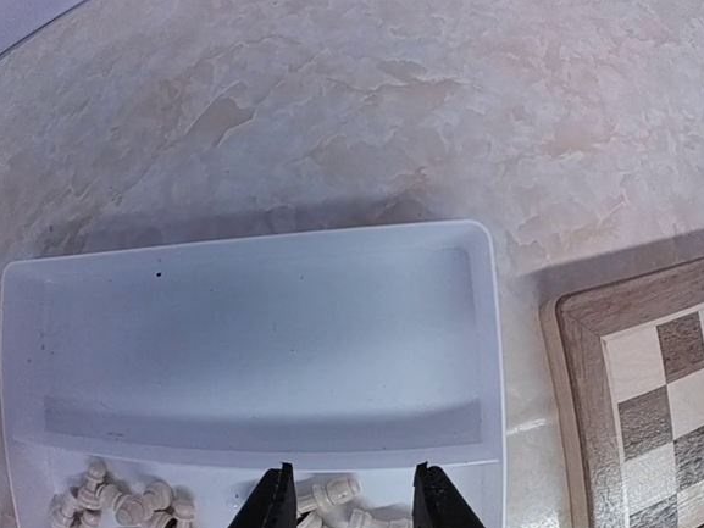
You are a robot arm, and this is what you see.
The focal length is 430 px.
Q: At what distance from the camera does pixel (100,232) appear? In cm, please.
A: Approximately 23.5 cm.
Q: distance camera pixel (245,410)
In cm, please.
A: The camera is 20.5 cm from pixel (245,410).
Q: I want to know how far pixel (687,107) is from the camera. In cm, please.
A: Depth: 21.8 cm.
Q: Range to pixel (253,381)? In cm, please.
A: 20.7 cm.
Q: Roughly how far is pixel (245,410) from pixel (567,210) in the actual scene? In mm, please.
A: Somewhere around 199 mm.
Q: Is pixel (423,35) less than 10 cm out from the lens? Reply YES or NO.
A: NO
